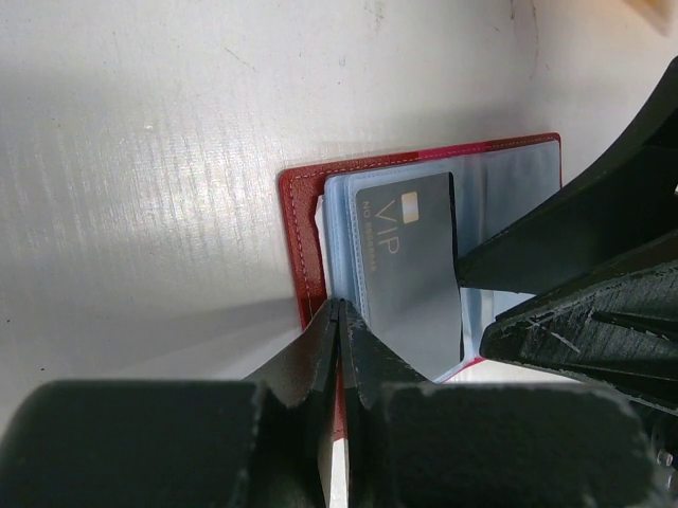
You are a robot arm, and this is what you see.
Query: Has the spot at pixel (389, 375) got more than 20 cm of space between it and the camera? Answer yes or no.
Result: No
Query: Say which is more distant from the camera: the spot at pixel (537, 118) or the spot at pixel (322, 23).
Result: The spot at pixel (537, 118)
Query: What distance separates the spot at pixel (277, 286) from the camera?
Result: 14.0 cm
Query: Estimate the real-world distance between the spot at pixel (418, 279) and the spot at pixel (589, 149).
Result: 15.0 cm
